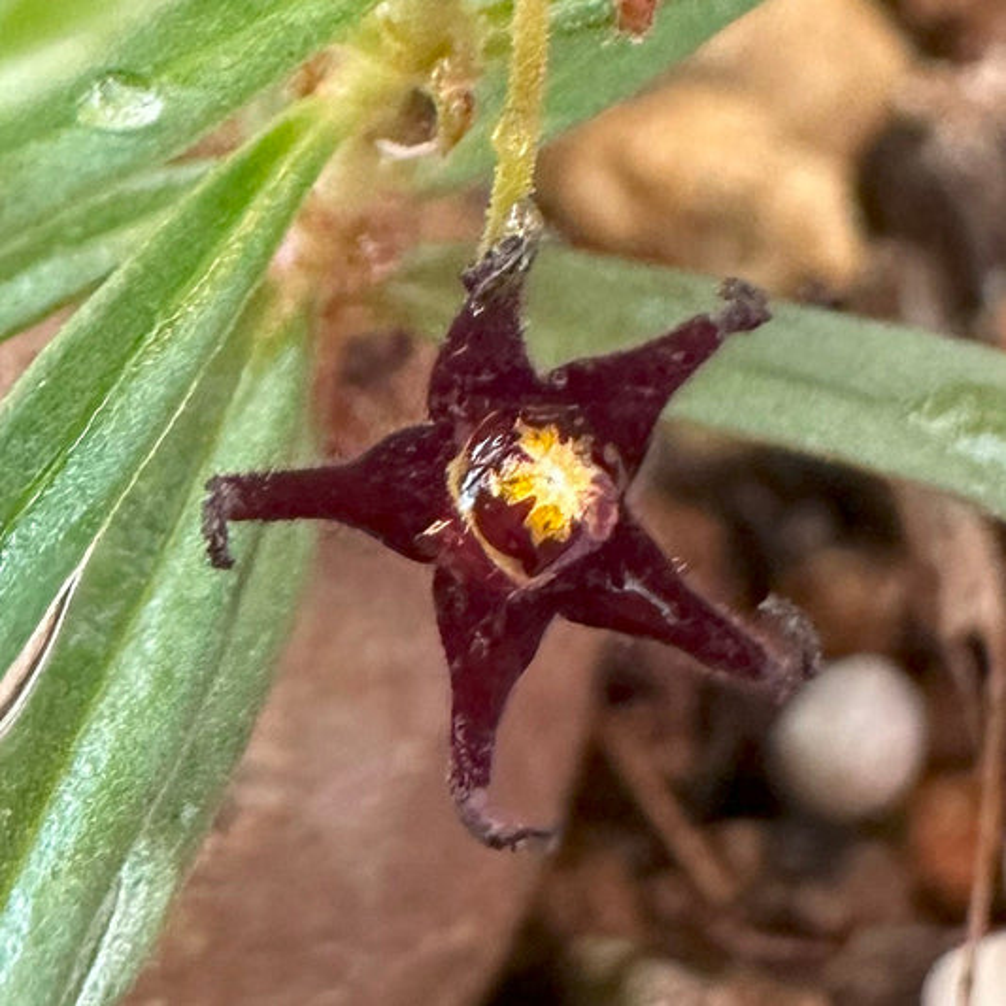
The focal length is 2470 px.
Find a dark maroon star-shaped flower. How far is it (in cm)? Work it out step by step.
Pixel: (527, 512)
Edges: (431, 416), (788, 687)
Size in the image = √((788 − 431)² + (687 − 416)²) = 448 px
True size ≈ 1.0 cm
Distance from the camera = focal length × true size ÷ size in the image = 2470 × 1.0 ÷ 448 = 5.5 cm
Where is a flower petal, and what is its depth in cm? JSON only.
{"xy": [484, 687], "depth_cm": 5.7}
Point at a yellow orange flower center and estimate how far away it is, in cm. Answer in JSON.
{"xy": [546, 480], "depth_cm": 5.7}
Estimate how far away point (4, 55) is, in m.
0.06
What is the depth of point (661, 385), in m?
0.06
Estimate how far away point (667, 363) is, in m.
0.06
